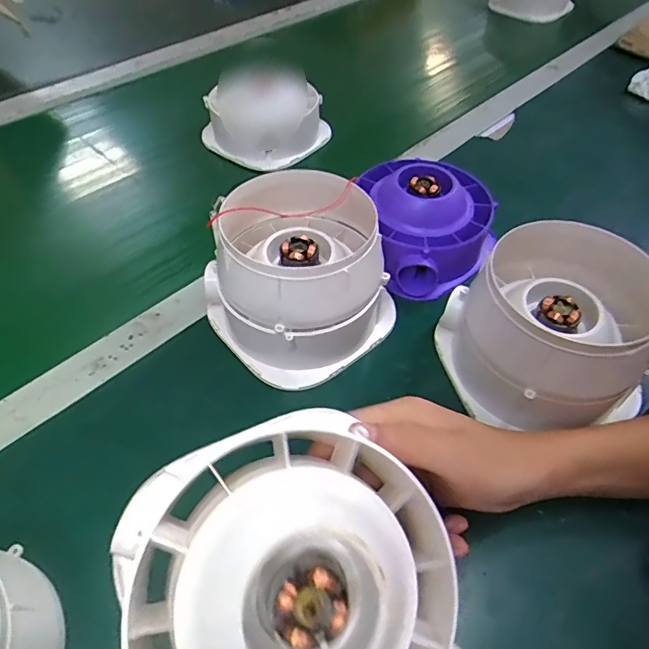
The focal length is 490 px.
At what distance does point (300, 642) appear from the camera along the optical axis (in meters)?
0.17

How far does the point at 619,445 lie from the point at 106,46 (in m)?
0.96

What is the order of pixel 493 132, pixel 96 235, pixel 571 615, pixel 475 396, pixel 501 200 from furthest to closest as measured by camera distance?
pixel 96 235 > pixel 493 132 > pixel 501 200 > pixel 475 396 > pixel 571 615

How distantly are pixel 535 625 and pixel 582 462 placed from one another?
0.10m

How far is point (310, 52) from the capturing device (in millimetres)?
1189

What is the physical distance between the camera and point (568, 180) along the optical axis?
1.729ft

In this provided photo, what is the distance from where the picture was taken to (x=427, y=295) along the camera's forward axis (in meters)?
0.42

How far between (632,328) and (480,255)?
159mm

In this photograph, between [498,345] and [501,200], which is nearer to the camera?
[498,345]

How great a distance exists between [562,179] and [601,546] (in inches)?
15.39

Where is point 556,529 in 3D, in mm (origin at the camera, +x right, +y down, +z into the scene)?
(146, 129, 301)

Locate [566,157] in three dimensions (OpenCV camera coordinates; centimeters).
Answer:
(27.4, -19.0, 53.7)

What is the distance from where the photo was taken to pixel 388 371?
379mm

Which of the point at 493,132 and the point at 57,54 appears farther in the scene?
the point at 57,54

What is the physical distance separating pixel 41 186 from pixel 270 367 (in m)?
0.54

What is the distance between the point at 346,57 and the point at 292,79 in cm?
71.7

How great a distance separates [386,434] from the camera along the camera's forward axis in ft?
0.80

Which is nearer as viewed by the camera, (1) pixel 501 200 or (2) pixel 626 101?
(1) pixel 501 200

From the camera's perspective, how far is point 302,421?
0.25m

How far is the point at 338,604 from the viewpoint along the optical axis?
7.01 inches

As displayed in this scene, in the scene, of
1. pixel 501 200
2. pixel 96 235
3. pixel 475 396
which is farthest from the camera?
pixel 96 235

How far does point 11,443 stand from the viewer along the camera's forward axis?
0.34 m

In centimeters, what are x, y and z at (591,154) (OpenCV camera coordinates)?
(31.5, -20.1, 55.8)
